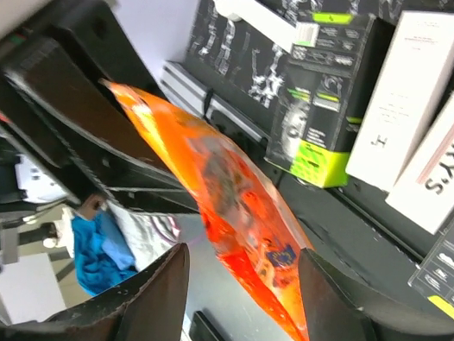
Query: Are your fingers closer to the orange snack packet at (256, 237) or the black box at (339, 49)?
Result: the orange snack packet
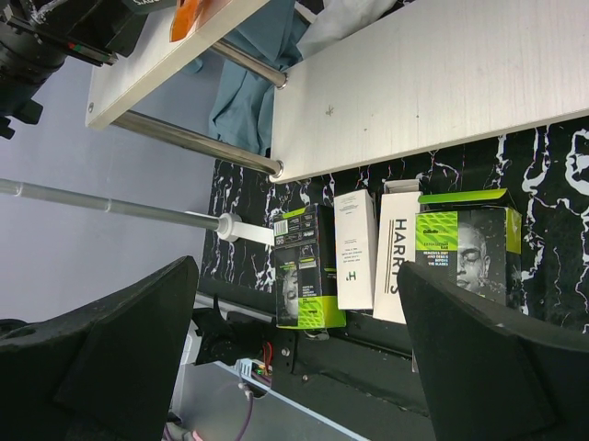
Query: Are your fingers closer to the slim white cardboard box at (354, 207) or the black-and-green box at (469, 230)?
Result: the black-and-green box
